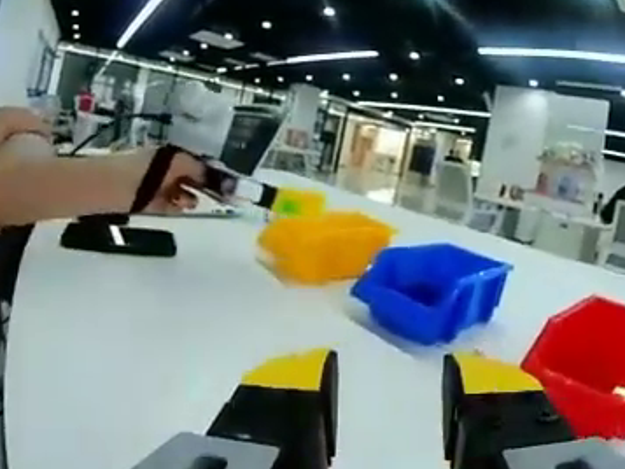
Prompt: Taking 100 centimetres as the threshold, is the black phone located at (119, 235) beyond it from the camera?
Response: no

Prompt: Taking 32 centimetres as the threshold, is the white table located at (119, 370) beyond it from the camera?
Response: no

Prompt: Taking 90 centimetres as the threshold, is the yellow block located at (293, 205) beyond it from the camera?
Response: no

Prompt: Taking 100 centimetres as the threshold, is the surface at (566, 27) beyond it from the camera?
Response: yes

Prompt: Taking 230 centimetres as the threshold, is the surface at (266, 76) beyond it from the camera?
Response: yes

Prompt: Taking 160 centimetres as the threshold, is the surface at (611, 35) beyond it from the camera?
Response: yes

